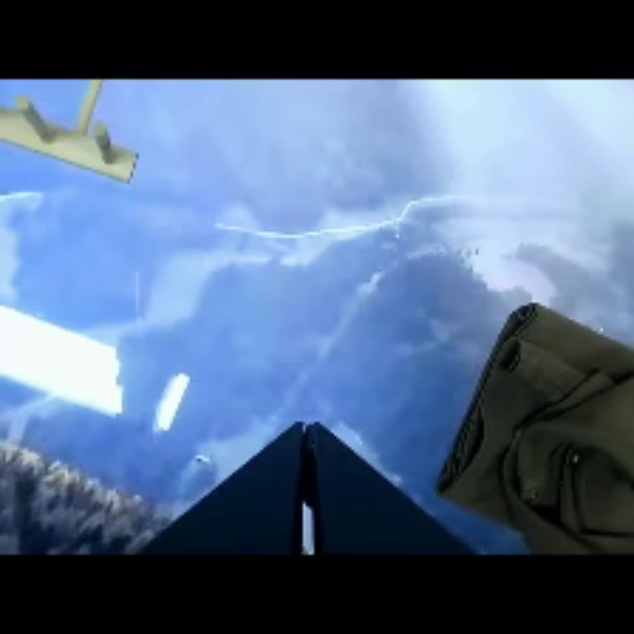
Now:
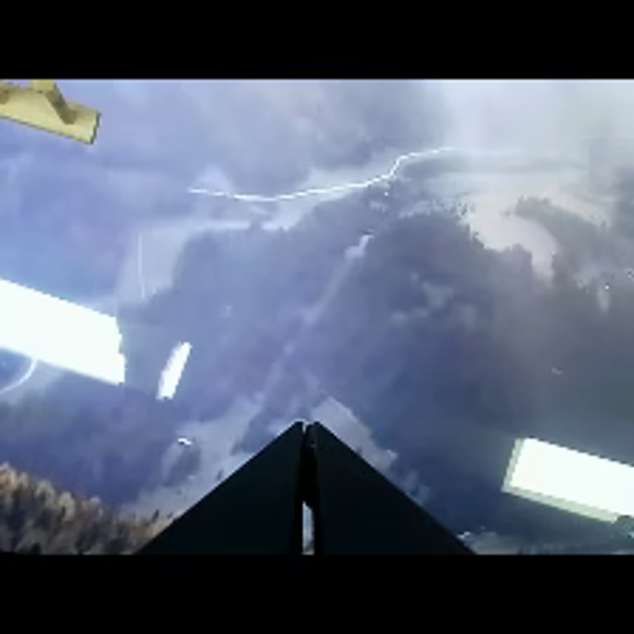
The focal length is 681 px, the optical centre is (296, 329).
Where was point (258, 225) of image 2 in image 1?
[277, 260]
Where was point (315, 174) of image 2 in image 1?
[331, 216]
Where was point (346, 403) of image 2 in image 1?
[355, 429]
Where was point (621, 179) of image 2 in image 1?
[615, 229]
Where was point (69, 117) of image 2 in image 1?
[110, 158]
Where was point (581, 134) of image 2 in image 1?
[579, 187]
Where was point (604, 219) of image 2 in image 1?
[599, 266]
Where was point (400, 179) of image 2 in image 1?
[410, 223]
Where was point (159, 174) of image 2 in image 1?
[188, 210]
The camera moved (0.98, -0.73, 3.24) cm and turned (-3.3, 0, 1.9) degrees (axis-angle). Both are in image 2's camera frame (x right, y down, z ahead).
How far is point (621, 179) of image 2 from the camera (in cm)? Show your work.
Same point in image 1: (615, 229)
Lens distortion: small
Without the rotation = (615, 229) rotated by (3.3, 0, -1.9) degrees = (614, 178)
Disparity in x = 614 - 621 = -7 px, too small to triangulate
Estimated depth: about 53.6 cm
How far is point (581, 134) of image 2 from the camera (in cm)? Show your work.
Same point in image 1: (579, 187)
Lens distortion: small
Without the rotation = (579, 187) rotated by (3.3, 0, -1.9) degrees = (577, 136)
Disparity in x = 577 - 581 = -4 px, too small to triangulate
Estimated depth: about 52.5 cm
